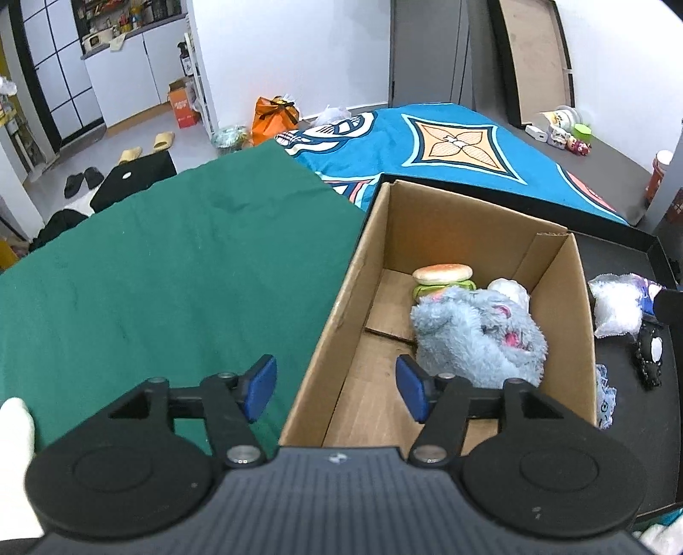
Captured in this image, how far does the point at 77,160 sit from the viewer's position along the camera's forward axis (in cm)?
162.4

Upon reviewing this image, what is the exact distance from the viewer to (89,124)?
6.155 feet

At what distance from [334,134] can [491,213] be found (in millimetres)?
339

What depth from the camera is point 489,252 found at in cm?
22.4

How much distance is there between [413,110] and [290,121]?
0.745 meters

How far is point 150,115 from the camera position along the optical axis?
1.808 meters

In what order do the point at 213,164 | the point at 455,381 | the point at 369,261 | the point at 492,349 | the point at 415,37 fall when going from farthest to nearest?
the point at 415,37
the point at 213,164
the point at 369,261
the point at 492,349
the point at 455,381

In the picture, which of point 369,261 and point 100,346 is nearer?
point 369,261

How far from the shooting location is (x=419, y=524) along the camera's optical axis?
40 millimetres

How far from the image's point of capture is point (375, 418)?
7.81 inches

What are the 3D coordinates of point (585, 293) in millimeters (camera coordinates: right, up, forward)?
(153, -5, 150)

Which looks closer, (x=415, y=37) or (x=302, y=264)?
(x=302, y=264)

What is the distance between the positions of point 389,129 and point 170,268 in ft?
1.280

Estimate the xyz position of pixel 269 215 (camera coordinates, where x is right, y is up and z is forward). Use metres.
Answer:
(-0.077, 0.080, 0.357)

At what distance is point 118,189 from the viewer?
0.829 metres

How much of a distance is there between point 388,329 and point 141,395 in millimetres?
188

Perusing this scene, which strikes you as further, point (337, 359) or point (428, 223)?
point (428, 223)

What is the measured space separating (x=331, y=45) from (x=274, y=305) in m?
1.349

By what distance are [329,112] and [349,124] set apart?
0.846m

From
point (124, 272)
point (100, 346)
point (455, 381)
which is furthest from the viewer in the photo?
point (124, 272)

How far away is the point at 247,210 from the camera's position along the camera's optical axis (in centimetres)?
36.7

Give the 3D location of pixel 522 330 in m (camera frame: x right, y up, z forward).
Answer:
(0.117, -0.029, 0.174)

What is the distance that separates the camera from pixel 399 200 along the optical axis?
0.731ft
